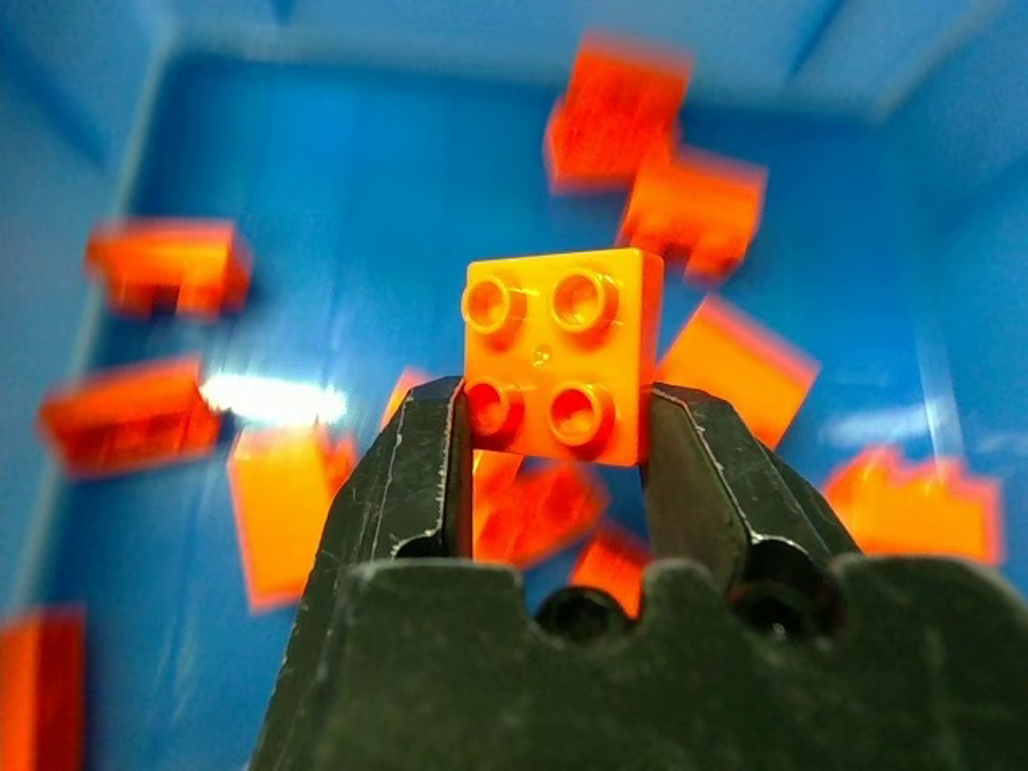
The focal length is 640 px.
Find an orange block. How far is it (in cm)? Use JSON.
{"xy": [558, 325], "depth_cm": 9.9}
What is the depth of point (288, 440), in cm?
15.6
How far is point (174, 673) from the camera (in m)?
0.138
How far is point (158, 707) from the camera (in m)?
0.136
